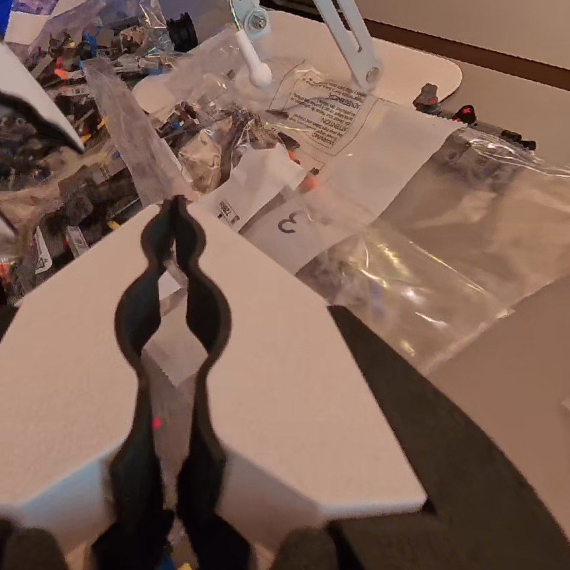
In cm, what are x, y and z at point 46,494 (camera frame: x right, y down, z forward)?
(-2.9, 2.5, 6.1)

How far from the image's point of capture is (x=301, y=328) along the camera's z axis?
9.4 centimetres

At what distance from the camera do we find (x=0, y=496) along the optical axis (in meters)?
0.06

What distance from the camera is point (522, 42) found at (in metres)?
0.41

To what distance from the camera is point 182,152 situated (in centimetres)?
32.0

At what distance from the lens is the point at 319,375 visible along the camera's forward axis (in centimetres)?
8.5

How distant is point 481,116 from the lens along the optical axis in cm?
36.2

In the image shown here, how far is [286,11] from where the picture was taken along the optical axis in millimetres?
505

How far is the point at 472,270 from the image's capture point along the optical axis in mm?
287

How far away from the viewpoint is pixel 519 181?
31.6 cm
